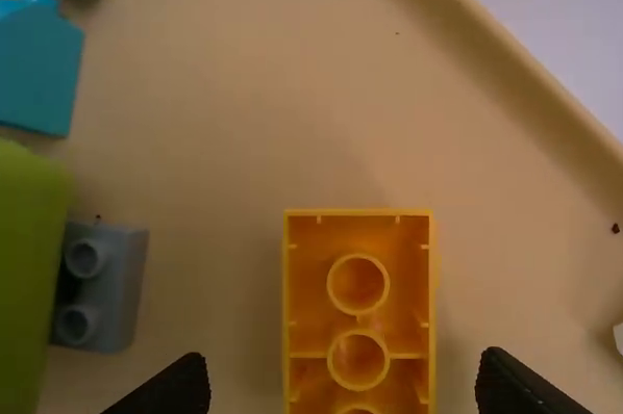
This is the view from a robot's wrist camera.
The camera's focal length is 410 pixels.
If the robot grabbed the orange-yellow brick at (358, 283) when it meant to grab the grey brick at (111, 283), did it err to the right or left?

right

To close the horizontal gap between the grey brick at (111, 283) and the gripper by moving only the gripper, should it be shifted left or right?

left

